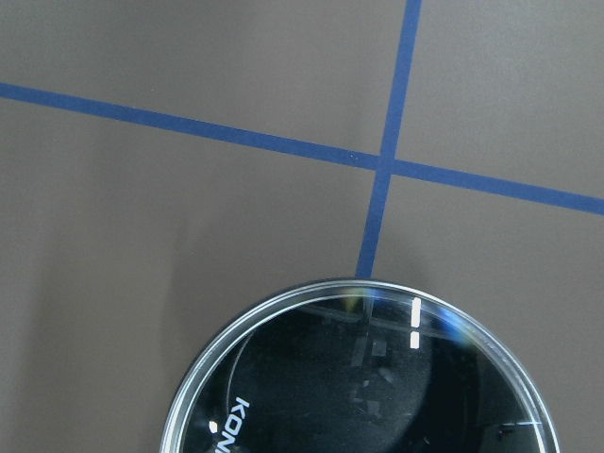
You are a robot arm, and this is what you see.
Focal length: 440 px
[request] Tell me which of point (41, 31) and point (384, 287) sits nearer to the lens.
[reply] point (384, 287)
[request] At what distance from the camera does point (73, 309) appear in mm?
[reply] 289
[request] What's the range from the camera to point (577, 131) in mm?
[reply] 280
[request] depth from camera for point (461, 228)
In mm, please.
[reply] 280
